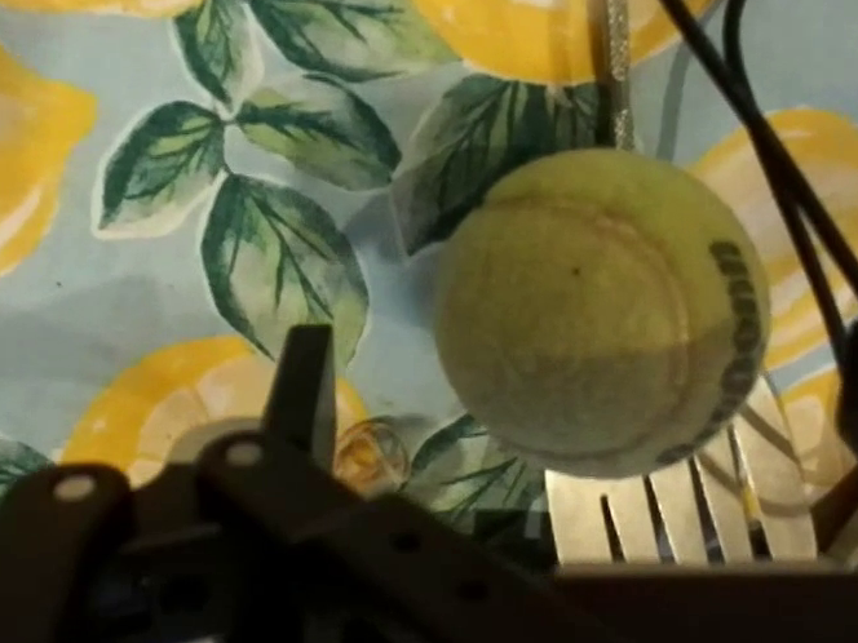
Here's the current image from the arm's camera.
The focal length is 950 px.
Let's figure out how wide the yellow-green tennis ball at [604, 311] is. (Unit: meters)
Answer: 0.060 meters
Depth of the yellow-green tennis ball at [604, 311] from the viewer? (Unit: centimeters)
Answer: 16.2 centimeters
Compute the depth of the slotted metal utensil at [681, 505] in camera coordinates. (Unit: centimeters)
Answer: 23.4 centimeters
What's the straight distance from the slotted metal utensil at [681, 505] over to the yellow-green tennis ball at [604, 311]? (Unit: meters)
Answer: 0.096 meters
